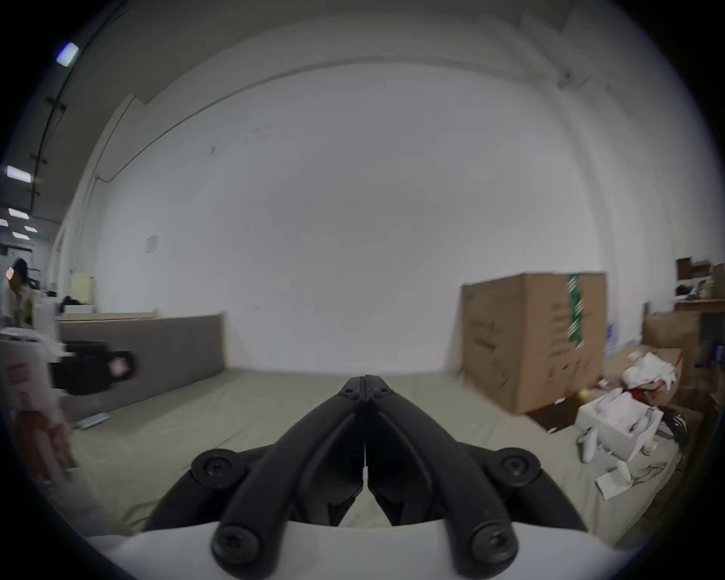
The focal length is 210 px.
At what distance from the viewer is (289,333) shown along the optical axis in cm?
123.1

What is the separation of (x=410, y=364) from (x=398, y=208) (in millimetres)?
921

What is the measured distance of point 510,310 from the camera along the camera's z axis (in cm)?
65.8

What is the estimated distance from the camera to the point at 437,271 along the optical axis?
3.861ft

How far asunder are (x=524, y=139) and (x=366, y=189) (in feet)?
4.720

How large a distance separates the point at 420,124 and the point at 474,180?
57.3 centimetres

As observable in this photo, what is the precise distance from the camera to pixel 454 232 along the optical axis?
46.17 inches

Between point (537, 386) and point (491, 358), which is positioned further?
point (491, 358)

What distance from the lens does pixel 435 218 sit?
3.888ft

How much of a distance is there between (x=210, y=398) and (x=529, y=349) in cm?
127.1

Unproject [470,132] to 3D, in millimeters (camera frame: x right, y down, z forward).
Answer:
(798, -1162, 1166)

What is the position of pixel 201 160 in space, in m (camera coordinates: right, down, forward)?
(-1.498, -1.207, 1.377)

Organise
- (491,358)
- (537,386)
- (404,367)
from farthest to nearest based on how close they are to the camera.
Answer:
(404,367) → (491,358) → (537,386)

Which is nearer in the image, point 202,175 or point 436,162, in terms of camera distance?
point 436,162

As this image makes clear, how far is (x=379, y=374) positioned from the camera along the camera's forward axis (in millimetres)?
1172

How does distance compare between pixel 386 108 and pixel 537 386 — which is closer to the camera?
pixel 537 386

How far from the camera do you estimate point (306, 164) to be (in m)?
1.270

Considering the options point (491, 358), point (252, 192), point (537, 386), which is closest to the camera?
point (537, 386)

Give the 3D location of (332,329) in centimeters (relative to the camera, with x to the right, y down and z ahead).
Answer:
(-17.4, 22.7, 121.1)

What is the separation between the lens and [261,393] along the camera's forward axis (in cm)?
85.6

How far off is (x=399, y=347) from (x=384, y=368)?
15.3 centimetres

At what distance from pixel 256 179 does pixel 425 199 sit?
3.890ft

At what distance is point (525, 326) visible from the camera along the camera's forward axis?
0.561 metres
